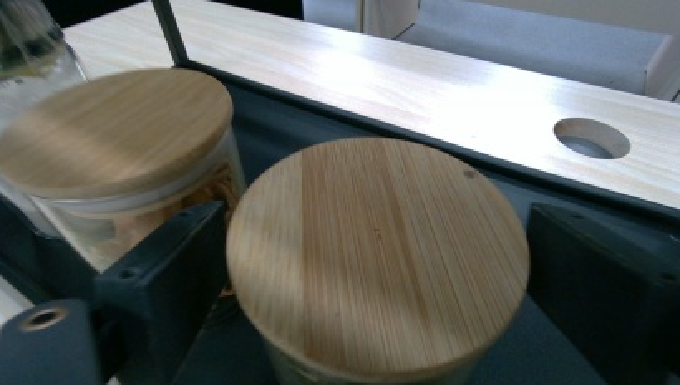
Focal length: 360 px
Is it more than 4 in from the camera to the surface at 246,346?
yes

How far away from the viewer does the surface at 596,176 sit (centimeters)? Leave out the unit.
32.0

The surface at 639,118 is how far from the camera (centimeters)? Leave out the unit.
38.3

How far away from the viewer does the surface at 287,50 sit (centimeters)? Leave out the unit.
51.7

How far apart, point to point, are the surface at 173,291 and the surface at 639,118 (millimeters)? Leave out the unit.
482

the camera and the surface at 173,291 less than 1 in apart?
no

